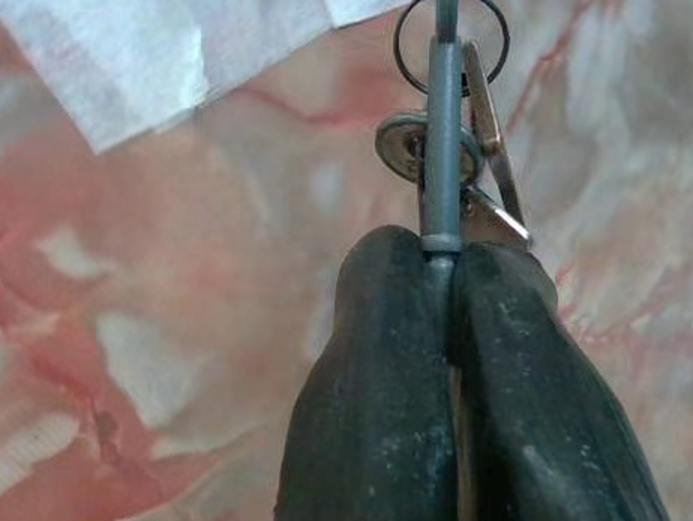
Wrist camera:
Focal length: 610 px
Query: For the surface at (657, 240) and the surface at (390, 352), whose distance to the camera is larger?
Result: surface at (657, 240)
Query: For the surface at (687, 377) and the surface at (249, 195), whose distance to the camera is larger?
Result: surface at (687, 377)
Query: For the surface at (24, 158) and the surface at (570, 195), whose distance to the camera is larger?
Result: surface at (570, 195)
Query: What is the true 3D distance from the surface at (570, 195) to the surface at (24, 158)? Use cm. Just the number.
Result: 22.2
